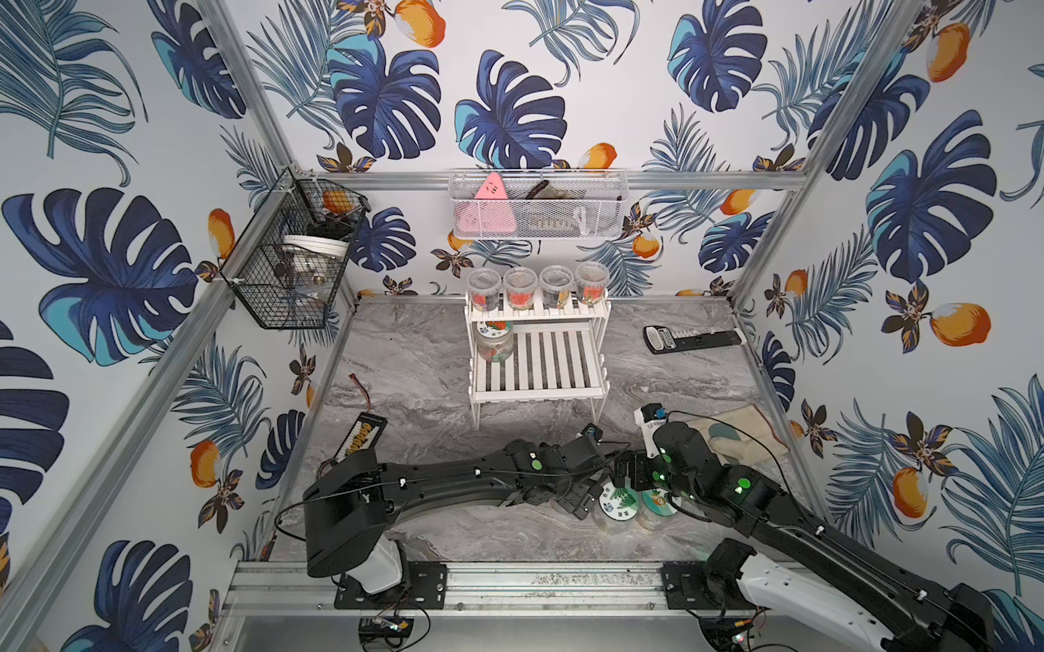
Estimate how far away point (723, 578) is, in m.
0.660
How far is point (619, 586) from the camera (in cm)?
77.1
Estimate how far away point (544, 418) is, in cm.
99.4
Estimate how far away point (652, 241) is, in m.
1.123
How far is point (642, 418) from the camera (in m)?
0.729
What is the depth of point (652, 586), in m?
0.772
